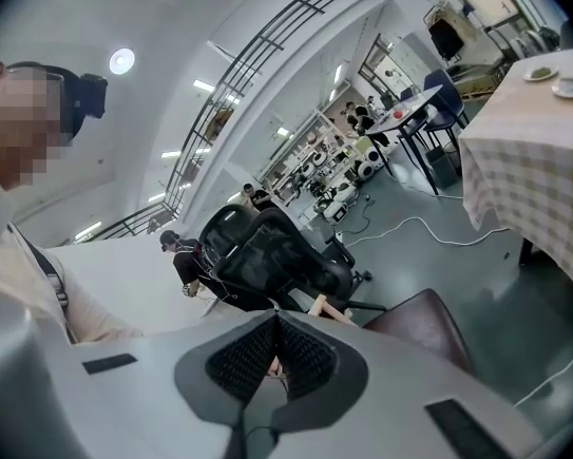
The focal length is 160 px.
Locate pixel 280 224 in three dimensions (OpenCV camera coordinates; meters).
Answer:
(-0.025, -0.021, 0.633)

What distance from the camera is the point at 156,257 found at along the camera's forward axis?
181.1 centimetres

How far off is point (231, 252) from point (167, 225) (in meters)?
4.385

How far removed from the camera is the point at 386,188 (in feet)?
6.381

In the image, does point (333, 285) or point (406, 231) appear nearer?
point (333, 285)

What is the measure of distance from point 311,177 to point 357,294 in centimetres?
259.2

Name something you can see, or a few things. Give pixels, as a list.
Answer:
- seat (425, 325)

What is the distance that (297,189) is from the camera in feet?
10.956

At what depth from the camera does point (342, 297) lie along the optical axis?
0.757m

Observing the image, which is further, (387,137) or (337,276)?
(387,137)

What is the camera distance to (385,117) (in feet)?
4.581

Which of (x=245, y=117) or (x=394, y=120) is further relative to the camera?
(x=245, y=117)

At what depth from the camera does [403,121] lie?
0.957 m

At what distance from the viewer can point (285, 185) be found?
11.213 feet

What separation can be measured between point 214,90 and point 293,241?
393.8cm

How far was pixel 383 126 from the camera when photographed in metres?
1.306

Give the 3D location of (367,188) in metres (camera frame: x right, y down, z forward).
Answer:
(1.328, -0.674, 2.423)

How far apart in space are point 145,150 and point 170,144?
0.814 metres
